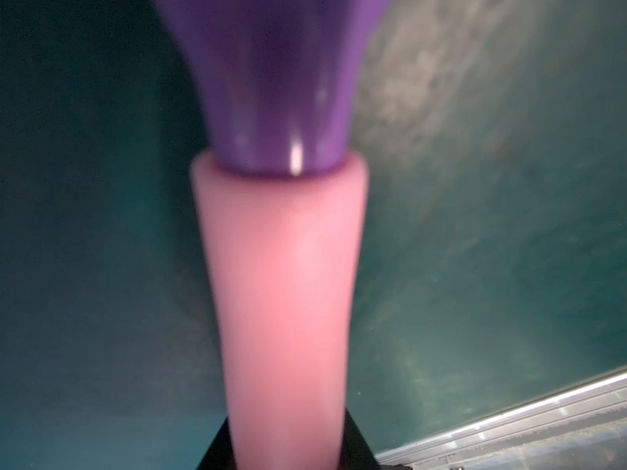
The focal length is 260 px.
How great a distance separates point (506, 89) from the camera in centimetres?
3.9

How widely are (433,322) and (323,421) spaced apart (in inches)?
1.55

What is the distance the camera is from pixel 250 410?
65 millimetres

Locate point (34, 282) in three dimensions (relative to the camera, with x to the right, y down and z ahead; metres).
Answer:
(-0.055, 0.009, 0.047)

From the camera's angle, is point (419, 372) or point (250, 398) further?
point (419, 372)

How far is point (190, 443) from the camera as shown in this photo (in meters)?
0.134

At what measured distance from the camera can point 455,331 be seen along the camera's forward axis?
0.268 ft

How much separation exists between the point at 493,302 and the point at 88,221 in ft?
0.302

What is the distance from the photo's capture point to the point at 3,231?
0.040 meters

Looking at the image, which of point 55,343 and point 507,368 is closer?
point 55,343

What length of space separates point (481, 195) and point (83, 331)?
3.51 inches

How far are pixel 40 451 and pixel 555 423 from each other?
0.290 metres

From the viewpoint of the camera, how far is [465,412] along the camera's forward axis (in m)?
0.150

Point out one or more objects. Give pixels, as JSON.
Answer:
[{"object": "shovel", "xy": [278, 264]}]

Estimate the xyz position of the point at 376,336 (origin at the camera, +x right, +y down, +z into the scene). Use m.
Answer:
(0.018, 0.028, 0.078)

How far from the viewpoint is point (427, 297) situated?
0.219ft

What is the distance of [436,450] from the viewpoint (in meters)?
0.202

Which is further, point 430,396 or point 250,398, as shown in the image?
point 430,396
